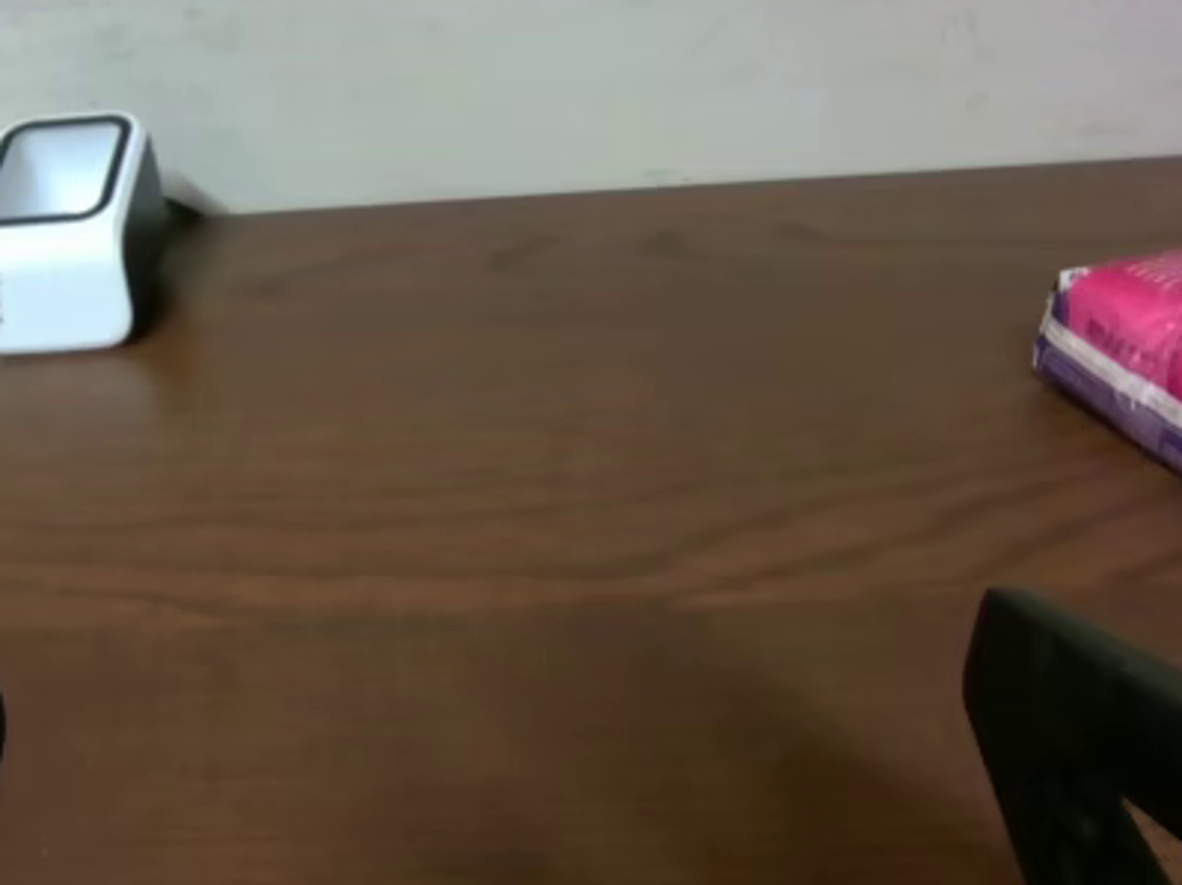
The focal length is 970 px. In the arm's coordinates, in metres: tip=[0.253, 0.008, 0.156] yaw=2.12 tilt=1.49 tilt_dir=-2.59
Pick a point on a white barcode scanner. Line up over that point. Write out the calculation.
White barcode scanner: at (54, 247)
Spot straight below the gripper: below the image
Gap right in the image ≈ -0.201 m
Gap up in the image ≈ 0.357 m
Image right, in the arm's axes = (cos(yaw), sin(yaw)) = (cos(2.12), sin(2.12)) = (-0.522, 0.853)
Image up, in the arm's axes = (-sin(yaw), cos(yaw)) = (-0.853, -0.522)
Move = gap right × image right + gap up × image up = -0.201 × (-0.522, 0.853) + 0.357 × (-0.853, -0.522) = (-0.200, -0.358) m
Target = tip + move = (0.253, 0.008) + (-0.200, -0.358) = (0.053, -0.350) m
Distance to move = √((-0.200)² + (-0.358)²) = 0.410 m
Lined up to begin with (within 0.02 m)? 0.410 ≥ 0.02, so no
